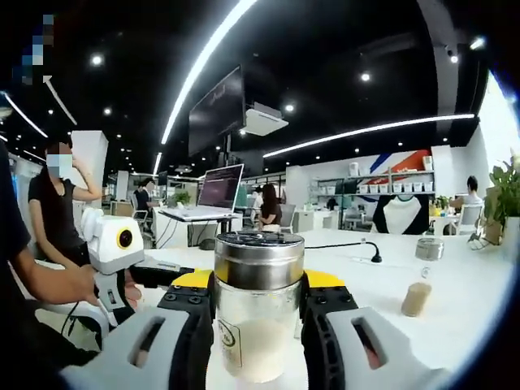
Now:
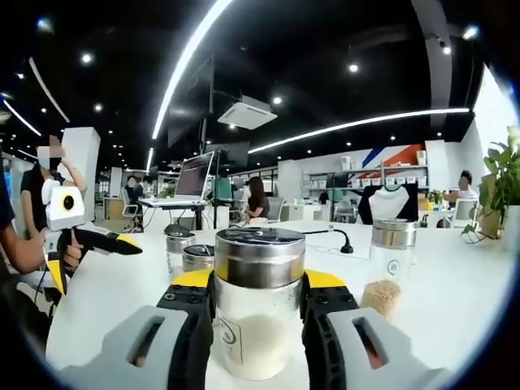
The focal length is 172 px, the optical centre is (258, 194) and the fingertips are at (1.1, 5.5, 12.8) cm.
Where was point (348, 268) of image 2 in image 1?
[375, 276]
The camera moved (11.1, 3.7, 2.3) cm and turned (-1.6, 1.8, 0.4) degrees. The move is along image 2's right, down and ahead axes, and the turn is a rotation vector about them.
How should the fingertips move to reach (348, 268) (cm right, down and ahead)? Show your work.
Match in image 1: (375, 276)
Lens distortion: too large to triangulate
Estimated depth: about 29.8 cm
Right of the camera: about 18.6 cm
Down from the camera: about 15.3 cm
Offset = (right, down, depth) - fingertips = (18.6, 15.3, 29.8) - (1.1, 5.5, 12.8) = (17.5, 9.8, 17.0) cm
Would the fingertips close on that exact spot? no
